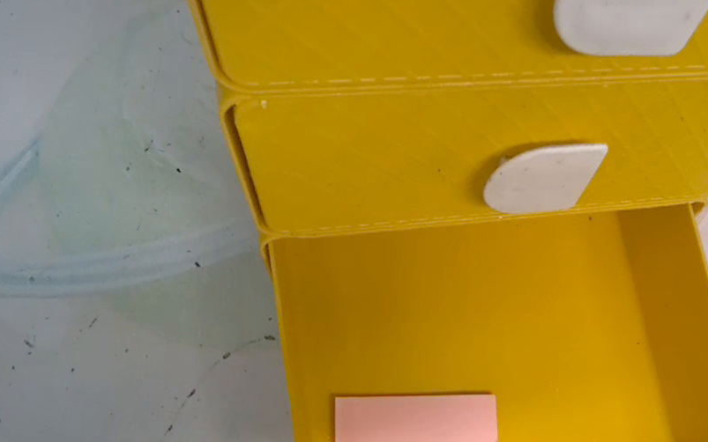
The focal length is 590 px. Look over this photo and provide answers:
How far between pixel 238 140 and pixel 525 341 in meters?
0.18

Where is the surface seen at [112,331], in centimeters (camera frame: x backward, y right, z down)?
(-29.3, -10.9, 5.1)

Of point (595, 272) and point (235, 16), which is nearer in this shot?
point (235, 16)

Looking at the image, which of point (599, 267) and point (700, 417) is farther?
point (599, 267)

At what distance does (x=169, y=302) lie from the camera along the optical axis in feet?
0.98

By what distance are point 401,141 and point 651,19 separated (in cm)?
7.1

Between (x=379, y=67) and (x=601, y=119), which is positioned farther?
(x=601, y=119)

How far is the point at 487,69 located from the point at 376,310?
161 millimetres

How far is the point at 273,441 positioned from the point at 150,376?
63mm

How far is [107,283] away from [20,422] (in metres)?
0.07

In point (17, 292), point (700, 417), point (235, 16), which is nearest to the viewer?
point (235, 16)

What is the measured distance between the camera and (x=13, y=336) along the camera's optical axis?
29.2 centimetres

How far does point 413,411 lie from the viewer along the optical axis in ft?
0.89

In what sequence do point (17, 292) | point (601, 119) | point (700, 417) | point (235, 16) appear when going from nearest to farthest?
point (235, 16), point (601, 119), point (700, 417), point (17, 292)

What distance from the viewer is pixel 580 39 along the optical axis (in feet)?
0.45

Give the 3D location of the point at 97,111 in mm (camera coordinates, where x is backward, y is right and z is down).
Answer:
(-343, -125, -46)

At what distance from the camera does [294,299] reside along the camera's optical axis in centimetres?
28.9

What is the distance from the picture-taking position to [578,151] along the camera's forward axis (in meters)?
0.18

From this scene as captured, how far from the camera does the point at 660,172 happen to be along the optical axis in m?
0.20

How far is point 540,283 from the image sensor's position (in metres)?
0.30

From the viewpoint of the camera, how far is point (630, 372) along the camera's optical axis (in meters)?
0.28

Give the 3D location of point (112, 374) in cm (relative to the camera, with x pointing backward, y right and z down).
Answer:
(-28.5, -10.8, 6.8)

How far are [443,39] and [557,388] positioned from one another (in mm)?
195
